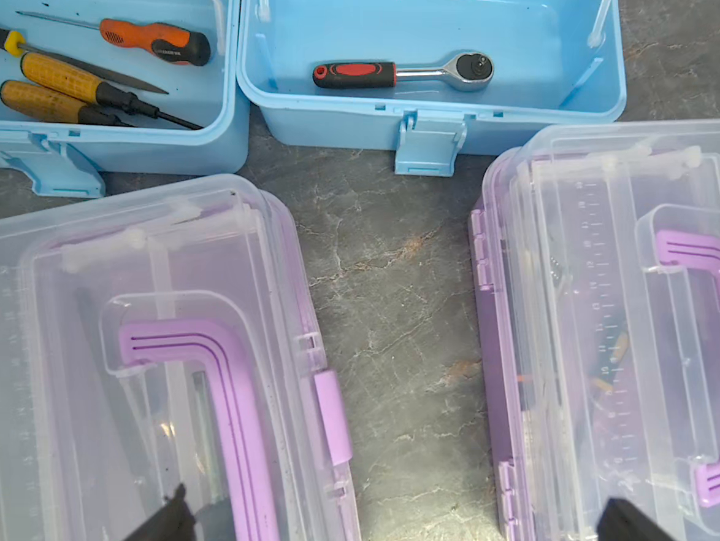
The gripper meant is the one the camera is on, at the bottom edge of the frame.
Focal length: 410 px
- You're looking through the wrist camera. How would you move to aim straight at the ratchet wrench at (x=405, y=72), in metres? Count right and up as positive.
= (+0.018, +0.086)
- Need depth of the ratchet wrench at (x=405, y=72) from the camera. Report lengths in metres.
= 0.345
